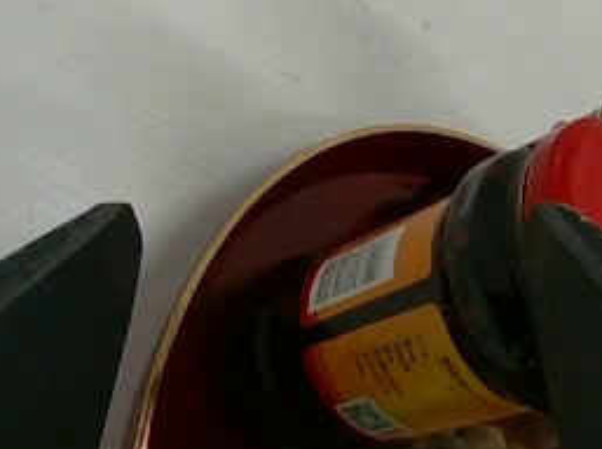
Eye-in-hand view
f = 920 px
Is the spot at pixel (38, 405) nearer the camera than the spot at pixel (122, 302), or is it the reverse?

the spot at pixel (38, 405)

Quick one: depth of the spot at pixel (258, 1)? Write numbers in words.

thirty-six centimetres

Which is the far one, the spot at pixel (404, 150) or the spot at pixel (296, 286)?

the spot at pixel (404, 150)

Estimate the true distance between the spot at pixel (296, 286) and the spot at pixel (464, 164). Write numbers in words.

thirteen centimetres

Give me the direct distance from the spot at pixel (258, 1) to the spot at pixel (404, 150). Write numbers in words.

eight centimetres

